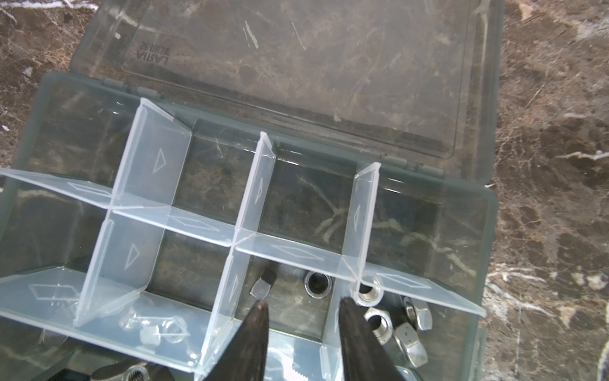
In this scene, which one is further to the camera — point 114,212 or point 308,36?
point 308,36

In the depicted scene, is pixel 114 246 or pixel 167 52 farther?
pixel 167 52

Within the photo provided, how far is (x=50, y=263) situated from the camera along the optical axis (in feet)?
0.530

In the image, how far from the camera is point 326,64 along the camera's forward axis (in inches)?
7.39

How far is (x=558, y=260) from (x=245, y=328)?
9.79 inches

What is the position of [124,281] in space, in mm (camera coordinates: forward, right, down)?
(143, -121, 58)

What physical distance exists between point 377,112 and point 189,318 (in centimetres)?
20.9

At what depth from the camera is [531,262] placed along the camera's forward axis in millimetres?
174

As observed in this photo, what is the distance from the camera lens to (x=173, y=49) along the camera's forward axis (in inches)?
7.44

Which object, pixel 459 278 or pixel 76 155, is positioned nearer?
pixel 459 278

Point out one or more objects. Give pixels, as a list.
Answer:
- organizer box (491,214)

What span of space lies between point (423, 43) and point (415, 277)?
0.186m

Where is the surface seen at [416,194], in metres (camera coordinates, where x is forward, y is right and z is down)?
(0.174, 0.091, 0.005)

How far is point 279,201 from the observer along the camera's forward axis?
0.177 m

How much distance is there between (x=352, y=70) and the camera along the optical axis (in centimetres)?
18.7

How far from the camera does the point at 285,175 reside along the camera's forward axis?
7.01 inches

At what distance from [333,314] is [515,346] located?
0.151m

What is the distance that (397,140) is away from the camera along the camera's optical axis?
7.16 inches
